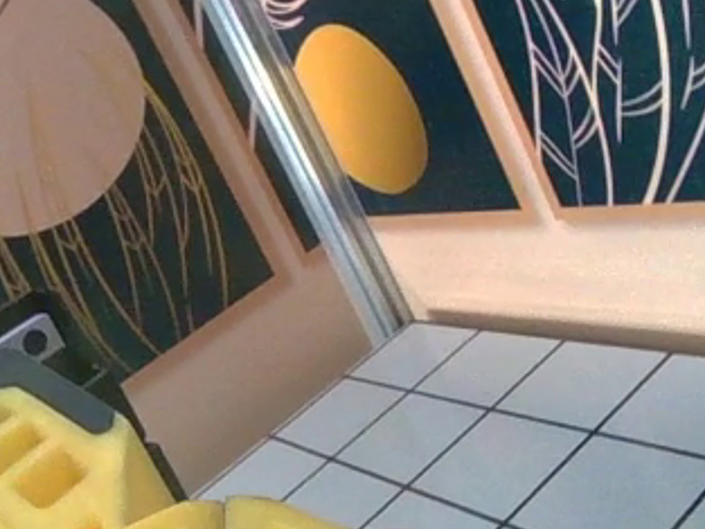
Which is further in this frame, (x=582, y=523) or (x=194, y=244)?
(x=194, y=244)

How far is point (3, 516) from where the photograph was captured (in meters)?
0.124

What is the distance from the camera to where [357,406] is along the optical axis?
2.765 ft

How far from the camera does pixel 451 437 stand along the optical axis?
0.733 m

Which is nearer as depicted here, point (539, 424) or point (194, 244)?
point (539, 424)

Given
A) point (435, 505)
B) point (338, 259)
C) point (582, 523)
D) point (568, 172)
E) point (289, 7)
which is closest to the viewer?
point (582, 523)

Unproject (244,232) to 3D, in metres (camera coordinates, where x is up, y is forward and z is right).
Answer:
(0.032, 0.912, -0.112)

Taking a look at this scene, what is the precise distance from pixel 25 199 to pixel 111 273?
4.28 inches

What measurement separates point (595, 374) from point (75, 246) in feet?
1.515

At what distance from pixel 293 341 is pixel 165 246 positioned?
0.177 meters

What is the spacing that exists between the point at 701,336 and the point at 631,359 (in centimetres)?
5.2

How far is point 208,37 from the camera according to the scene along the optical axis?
882 mm

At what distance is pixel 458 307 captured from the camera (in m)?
0.927

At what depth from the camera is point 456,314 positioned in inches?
36.64

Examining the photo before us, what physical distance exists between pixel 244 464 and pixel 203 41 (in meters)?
0.417

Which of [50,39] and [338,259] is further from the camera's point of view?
[338,259]

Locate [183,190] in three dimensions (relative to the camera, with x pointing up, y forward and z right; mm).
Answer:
(74, 873, -168)

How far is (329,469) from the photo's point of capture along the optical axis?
765 millimetres

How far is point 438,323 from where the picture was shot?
3.124ft

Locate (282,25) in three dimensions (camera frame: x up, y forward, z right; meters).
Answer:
(0.237, 0.876, -0.070)

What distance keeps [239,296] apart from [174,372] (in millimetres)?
104

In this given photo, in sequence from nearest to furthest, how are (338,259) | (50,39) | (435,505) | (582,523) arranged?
(582,523) → (435,505) → (50,39) → (338,259)

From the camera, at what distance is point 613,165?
68.8 centimetres
